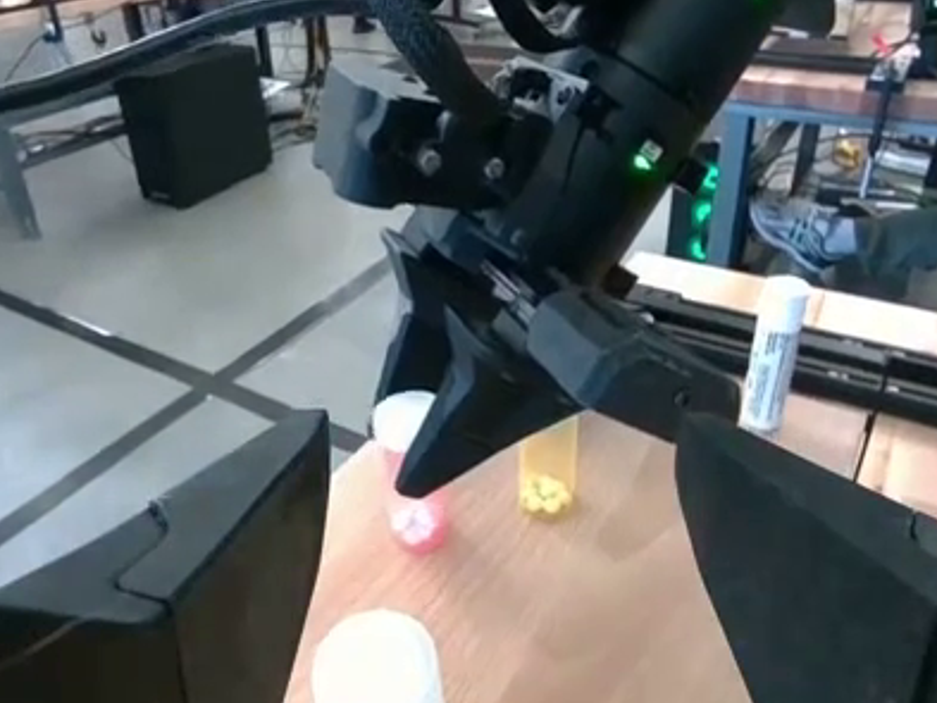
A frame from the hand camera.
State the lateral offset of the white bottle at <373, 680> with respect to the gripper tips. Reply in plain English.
The left/right displacement of the white bottle at <373, 680> relative to the tool tip is 29 millimeters to the left.
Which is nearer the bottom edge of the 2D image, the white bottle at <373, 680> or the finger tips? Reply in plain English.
The white bottle at <373, 680> is nearer the bottom of the 2D image than the finger tips.
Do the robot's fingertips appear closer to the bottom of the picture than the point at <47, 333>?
Yes.
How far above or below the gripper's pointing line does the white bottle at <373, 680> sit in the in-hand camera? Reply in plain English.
For the arm to point straight at the white bottle at <373, 680>, its up/down shift in the gripper's own frame is 92 millimeters down.
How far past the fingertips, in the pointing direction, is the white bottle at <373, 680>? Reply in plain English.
The remaining forward travel before the fingers are even with the white bottle at <373, 680> is 50 millimeters.
